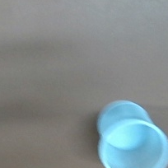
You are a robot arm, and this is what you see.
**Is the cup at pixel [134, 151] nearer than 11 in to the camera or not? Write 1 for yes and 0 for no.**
0

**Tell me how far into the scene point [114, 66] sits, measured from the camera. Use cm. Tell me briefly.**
Point [114, 66] lies at roughly 50.8 cm from the camera.

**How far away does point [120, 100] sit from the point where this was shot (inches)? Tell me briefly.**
Measured from the camera, point [120, 100] is 20.5 in away.

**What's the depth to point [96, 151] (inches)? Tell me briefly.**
Point [96, 151] has a depth from the camera of 21.2 in.

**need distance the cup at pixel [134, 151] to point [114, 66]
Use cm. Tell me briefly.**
The cup at pixel [134, 151] and point [114, 66] are 13.9 cm apart.

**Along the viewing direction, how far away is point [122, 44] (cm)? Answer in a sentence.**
Seen from the camera, point [122, 44] lies at a depth of 50.0 cm.

